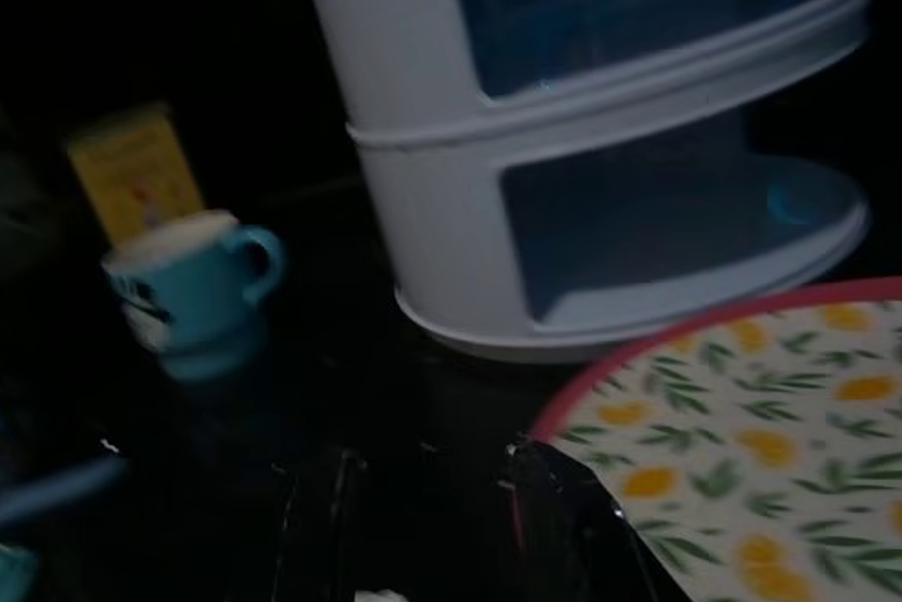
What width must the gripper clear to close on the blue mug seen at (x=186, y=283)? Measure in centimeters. 11.1 centimeters.
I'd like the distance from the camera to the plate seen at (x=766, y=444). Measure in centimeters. 24.1 centimeters.
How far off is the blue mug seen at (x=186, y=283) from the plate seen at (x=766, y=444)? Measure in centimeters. 32.5 centimeters.
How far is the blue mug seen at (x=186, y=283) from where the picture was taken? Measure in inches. 17.5 inches.
